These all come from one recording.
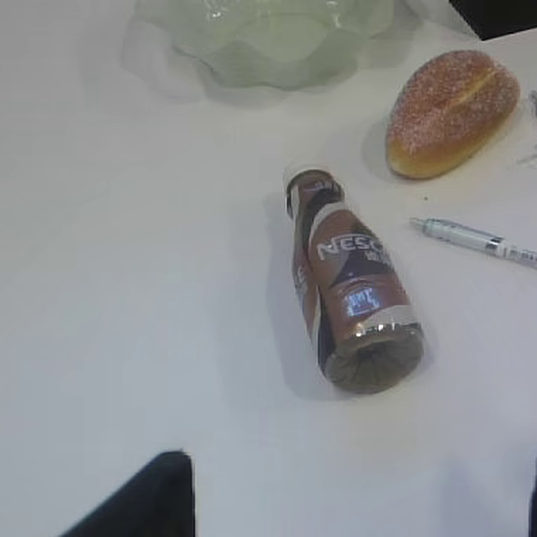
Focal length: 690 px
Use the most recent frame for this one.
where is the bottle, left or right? right
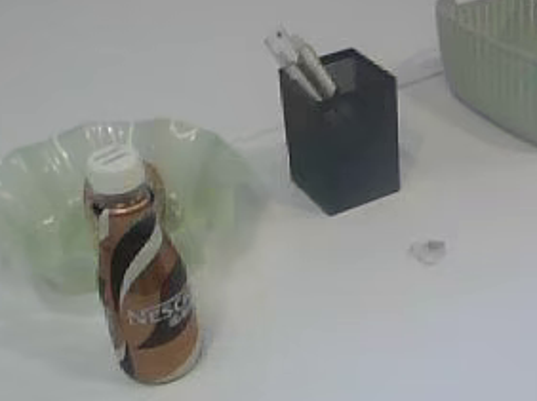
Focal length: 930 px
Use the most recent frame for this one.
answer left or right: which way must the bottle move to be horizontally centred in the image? right
